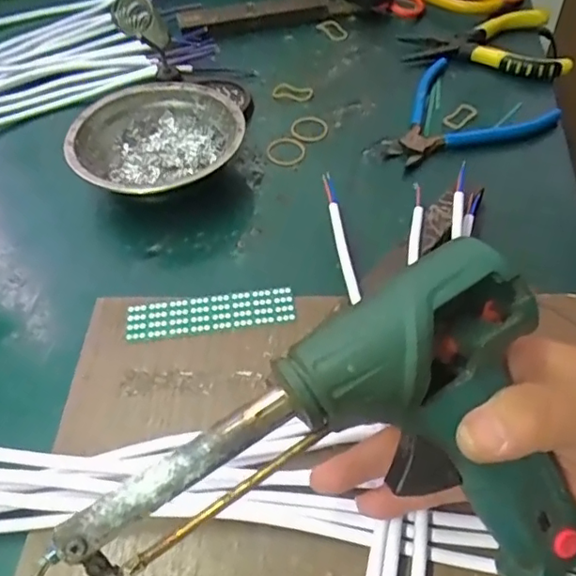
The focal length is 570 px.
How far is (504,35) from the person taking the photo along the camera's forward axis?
0.524 m

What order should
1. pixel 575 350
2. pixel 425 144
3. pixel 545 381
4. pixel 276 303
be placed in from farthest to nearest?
1. pixel 425 144
2. pixel 276 303
3. pixel 575 350
4. pixel 545 381

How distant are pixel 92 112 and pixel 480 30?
33.6 cm

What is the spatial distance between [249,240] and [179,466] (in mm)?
239

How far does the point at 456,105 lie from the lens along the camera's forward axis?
469mm

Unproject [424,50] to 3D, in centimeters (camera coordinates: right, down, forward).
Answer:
(12.2, -21.3, 50.6)

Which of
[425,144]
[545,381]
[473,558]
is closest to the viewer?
[545,381]

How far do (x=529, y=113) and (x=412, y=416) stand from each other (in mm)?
398

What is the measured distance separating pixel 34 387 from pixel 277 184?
222mm

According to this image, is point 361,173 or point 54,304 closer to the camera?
point 54,304

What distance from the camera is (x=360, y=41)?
531mm

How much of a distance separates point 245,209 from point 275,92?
0.137m

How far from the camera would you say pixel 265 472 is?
192 mm

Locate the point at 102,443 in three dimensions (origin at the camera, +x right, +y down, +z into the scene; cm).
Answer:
(-9.8, 8.2, 29.9)

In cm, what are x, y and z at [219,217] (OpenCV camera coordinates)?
(-5.0, -5.1, 41.2)

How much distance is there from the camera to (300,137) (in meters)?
0.459

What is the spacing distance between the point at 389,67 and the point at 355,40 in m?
0.055

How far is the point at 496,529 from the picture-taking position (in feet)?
0.746

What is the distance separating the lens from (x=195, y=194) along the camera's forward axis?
1.379ft

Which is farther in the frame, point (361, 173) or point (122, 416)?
point (361, 173)

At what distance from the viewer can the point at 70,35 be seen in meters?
0.520

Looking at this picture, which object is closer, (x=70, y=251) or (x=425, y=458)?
(x=425, y=458)

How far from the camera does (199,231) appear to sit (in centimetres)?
40.5
